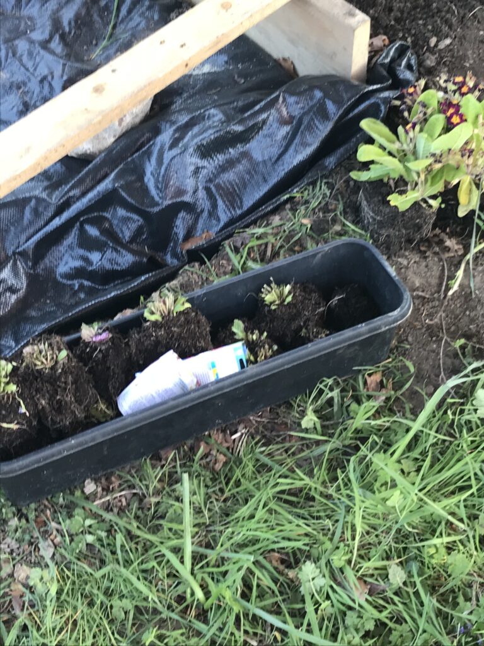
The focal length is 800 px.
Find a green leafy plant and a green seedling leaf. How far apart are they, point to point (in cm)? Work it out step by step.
Green leafy plant: at (165, 305), depth ≈ 100.2 cm
Green seedling leaf: at (453, 138), depth ≈ 97.8 cm
Gap in the image plane ≈ 41.0 cm
Depth gap = 100.2 - 97.8 = 2.4 cm
Distance = sqrt(gap in the image plane^2 + depth gap^2) = sqrt(41.0^2 + 2.4^2) = 41.1 cm
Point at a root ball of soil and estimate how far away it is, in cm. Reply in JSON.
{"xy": [60, 389], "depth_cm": 94.4}
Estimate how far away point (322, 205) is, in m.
1.204
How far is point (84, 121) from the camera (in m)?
1.107
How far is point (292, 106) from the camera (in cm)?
119.8
